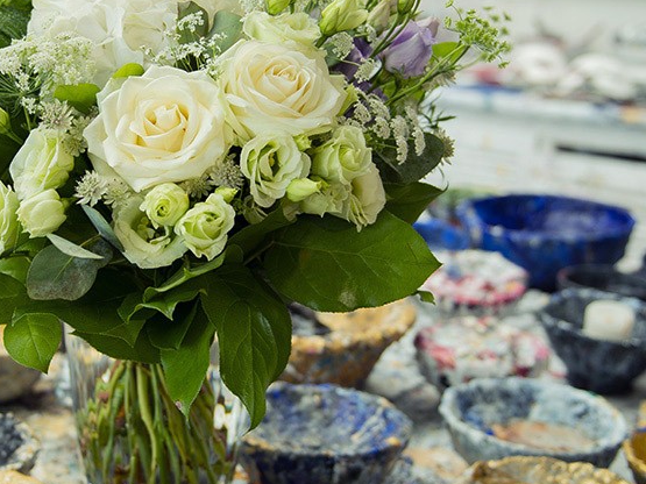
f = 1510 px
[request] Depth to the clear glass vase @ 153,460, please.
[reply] I'd estimate 1.068 m.
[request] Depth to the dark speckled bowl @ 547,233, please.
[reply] I'd estimate 1.928 m.
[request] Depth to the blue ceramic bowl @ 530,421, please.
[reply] I'd estimate 1.314 m.
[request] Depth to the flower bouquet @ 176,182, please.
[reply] I'd estimate 0.941 m.
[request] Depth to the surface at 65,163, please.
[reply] I'd estimate 0.957 m.
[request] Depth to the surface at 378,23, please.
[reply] I'd estimate 1.008 m.
